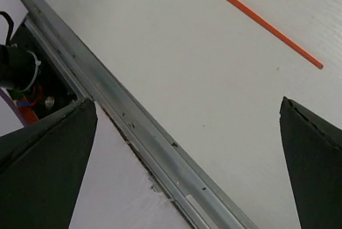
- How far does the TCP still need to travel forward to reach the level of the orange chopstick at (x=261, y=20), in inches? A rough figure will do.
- roughly 7 in
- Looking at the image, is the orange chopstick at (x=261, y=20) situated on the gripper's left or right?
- right
